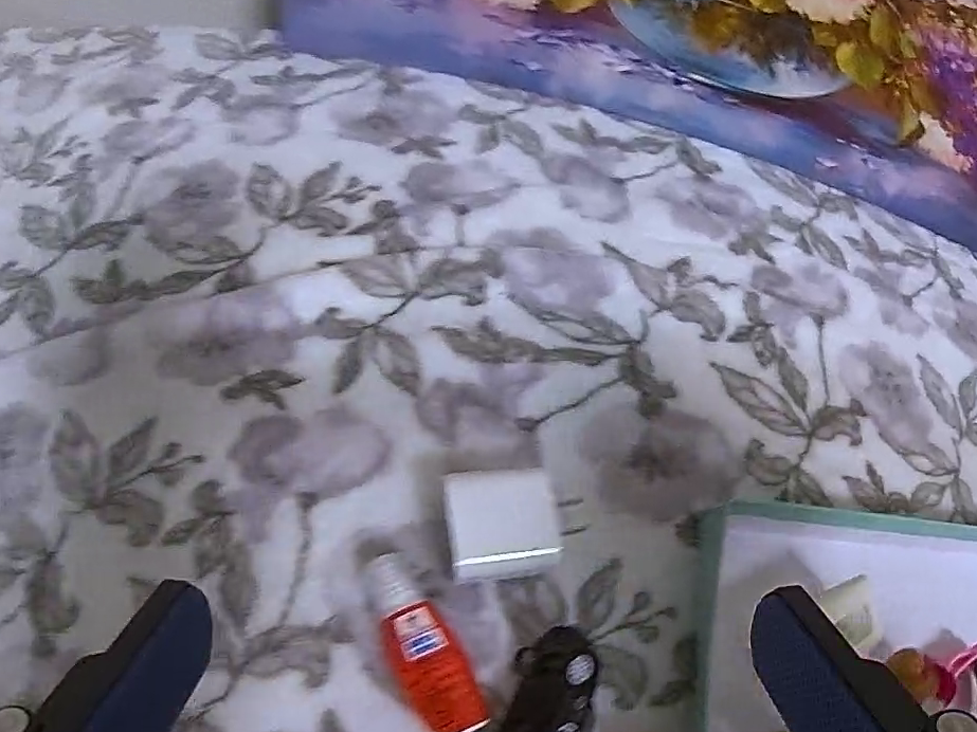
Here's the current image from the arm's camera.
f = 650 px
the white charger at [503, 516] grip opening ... 0.044 m
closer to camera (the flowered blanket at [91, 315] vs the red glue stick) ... The red glue stick
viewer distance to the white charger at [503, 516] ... 0.246 m
